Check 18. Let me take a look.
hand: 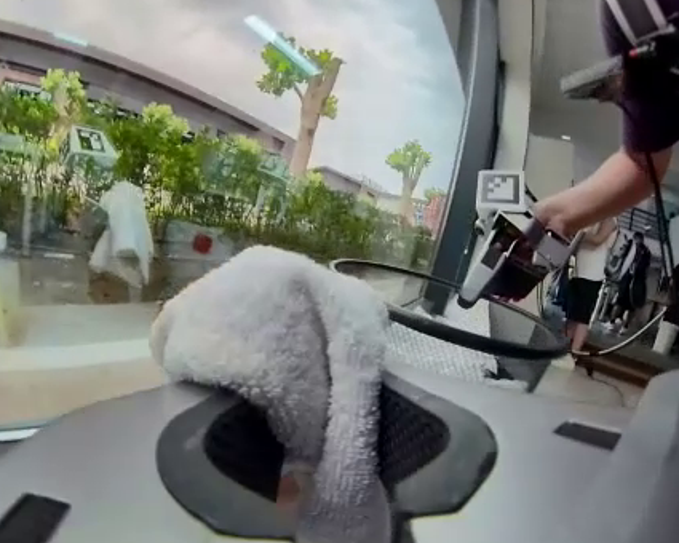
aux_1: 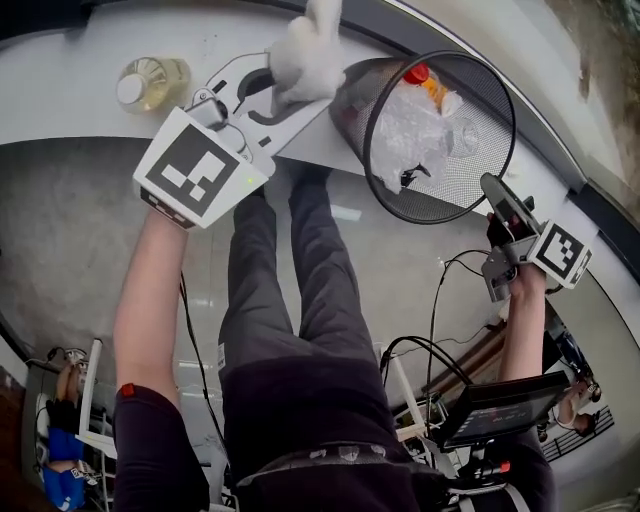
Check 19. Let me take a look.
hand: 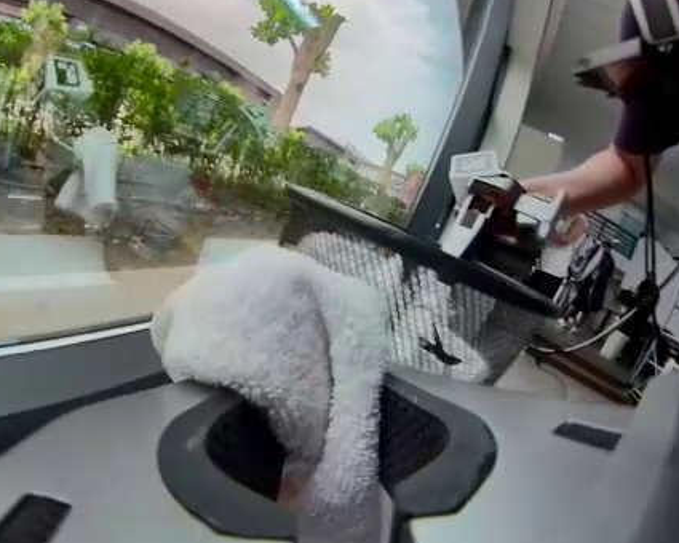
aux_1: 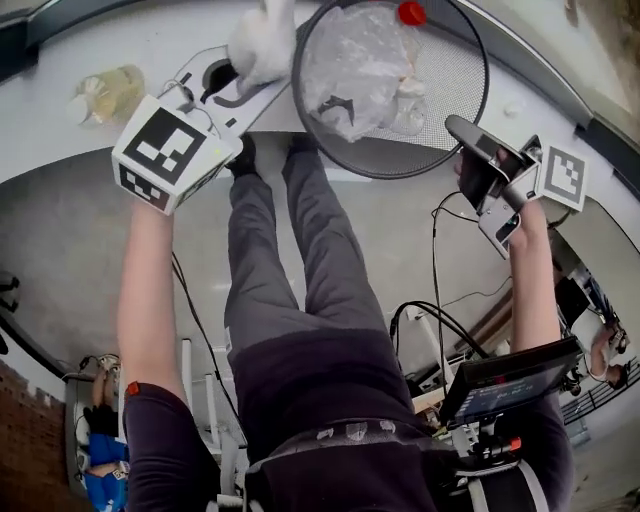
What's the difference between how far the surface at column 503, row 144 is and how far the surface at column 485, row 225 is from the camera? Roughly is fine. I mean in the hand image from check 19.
about 131 cm

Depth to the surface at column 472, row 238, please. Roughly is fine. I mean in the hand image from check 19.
about 26 cm

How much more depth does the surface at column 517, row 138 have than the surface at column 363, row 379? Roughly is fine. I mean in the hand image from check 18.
about 148 cm

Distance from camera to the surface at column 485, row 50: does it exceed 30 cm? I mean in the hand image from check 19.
yes

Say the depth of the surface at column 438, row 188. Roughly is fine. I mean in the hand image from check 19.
about 100 cm

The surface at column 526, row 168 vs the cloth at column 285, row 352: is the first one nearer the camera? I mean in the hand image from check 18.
no

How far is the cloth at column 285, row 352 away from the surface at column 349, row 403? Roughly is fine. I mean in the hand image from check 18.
about 3 cm

